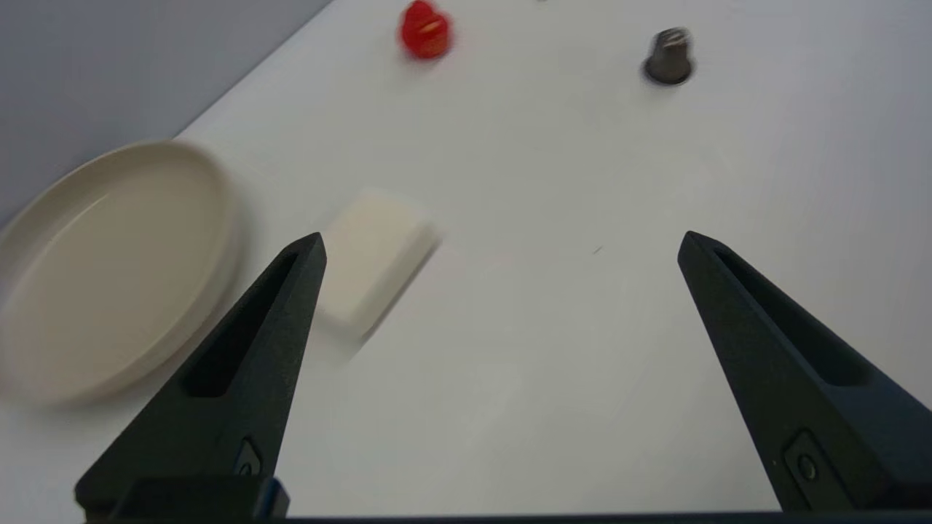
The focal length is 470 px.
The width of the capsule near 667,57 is 3.0 centimetres.
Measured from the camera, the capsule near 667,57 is 31.9 centimetres away.
